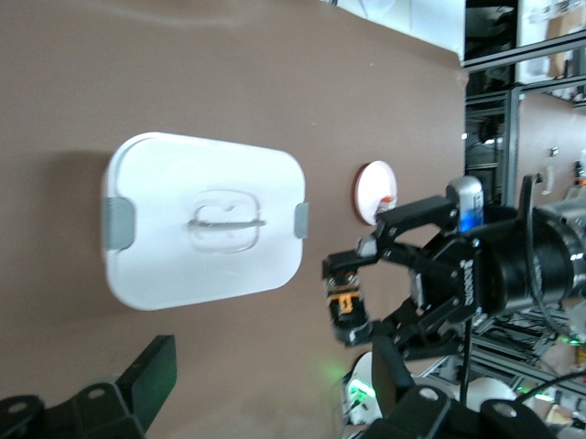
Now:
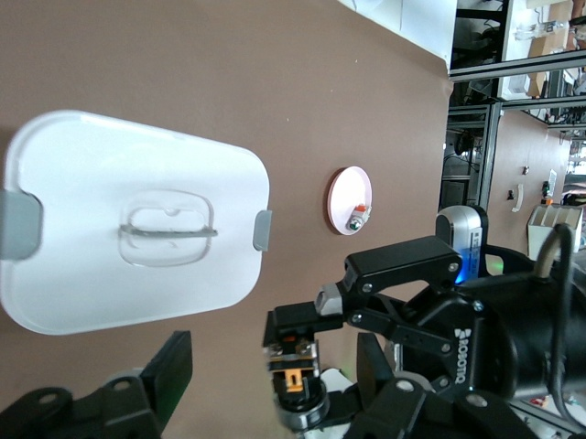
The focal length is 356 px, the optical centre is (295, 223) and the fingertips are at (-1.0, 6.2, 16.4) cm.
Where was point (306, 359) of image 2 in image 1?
[353, 288]
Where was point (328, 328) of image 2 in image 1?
[367, 264]
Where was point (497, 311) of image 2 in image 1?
[490, 243]
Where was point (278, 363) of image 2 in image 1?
[333, 292]
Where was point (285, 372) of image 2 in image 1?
[339, 298]
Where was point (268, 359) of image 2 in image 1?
[326, 290]
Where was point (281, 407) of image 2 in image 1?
[336, 327]
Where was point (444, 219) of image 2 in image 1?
[451, 188]
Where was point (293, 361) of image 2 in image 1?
[344, 290]
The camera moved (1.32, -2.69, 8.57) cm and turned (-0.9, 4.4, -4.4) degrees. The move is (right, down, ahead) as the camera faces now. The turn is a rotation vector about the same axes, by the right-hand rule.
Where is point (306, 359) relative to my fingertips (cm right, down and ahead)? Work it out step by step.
Same point in image 1: (353, 288)
Lens distortion: small
Without the rotation = (353, 288) rotated by (0.9, -4.4, 4.4) degrees = (320, 285)
Parallax in y = 285 - 359 = -74 px
Pixels from centre = 285 - 223 = 62 px
Depth = (focal length * move down - pixels from centre * move ahead) / parallax = (356 * (-2.69) - 62 * 8.57) / (-74) = (-957.64 - 531.34) / (-74) = -1488.98 / (-74) = 20.1 cm
Right of the camera = (x - centre x) * depth / focal length = (306 - 295) * 20.1 / 356 = 0.6 cm
Down from the camera = (y - centre y) * depth / focal length = (359 - 223) * 20.1 / 356 = 7.7 cm
Offset = (right, down, depth) - fingertips = (0.6, 7.7, 20.1) - (-1.0, 6.2, 16.4) = (1.6, 1.5, 3.7) cm
If I closed now, would that point be between the fingertips? no
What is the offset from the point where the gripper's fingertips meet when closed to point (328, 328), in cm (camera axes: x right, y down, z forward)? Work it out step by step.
Same point in image 1: (367, 264)
Lens distortion: small
Without the rotation = (367, 264) rotated by (0.9, -4.4, 4.4) degrees = (336, 262)
Parallax in y = 262 - 328 = -66 px
Pixels from centre = 262 - 223 = 39 px
Depth = (focal length * move down - pixels from centre * move ahead) / parallax = (356 * (-2.69) - 39 * 8.57) / (-66) = (-957.64 - 334.23) / (-66) = -1291.87 / (-66) = 19.6 cm
Right of the camera = (x - centre x) * depth / focal length = (328 - 295) * 19.6 / 356 = 1.8 cm
Down from the camera = (y - centre y) * depth / focal length = (328 - 223) * 19.6 / 356 = 5.8 cm
Offset = (right, down, depth) - fingertips = (1.8, 5.8, 19.6) - (-1.0, 6.2, 16.4) = (2.8, -0.4, 3.2) cm
If I closed now, would that point be between the fingertips? no
